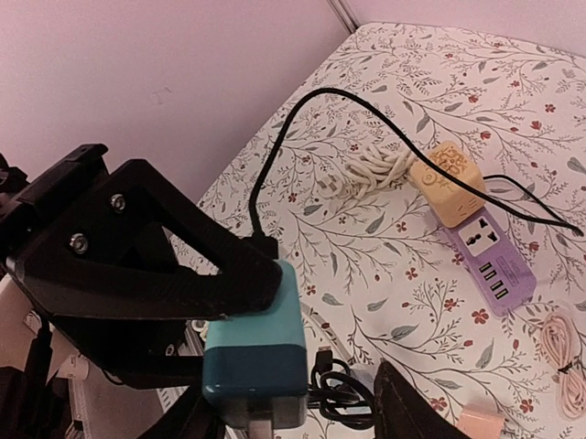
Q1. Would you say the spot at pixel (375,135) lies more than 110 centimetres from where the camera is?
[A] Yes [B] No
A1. [B]

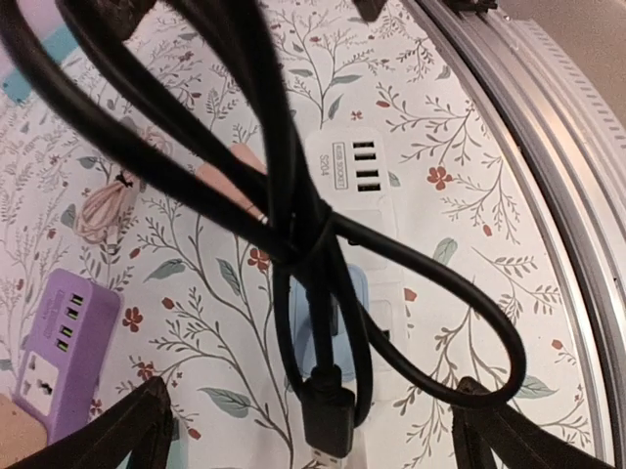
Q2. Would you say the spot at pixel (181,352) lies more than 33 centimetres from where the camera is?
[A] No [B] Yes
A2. [A]

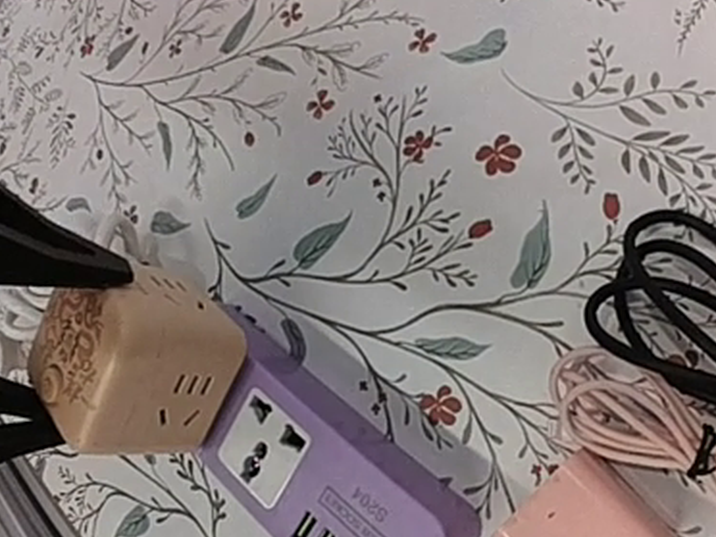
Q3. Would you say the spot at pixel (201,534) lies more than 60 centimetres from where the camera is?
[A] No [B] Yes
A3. [A]

